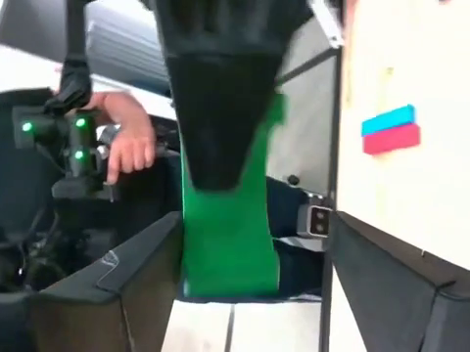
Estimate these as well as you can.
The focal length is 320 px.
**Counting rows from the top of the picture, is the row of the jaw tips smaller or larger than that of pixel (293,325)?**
smaller

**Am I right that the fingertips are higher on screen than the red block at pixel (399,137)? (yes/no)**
no

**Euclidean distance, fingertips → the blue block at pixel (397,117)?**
14.8 in

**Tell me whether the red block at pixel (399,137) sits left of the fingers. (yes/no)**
no

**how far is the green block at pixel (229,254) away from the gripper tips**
0.7 in

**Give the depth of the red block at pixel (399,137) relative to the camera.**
16.1 in

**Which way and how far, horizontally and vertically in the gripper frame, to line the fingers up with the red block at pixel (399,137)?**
right 8.0 in; down 1.8 in

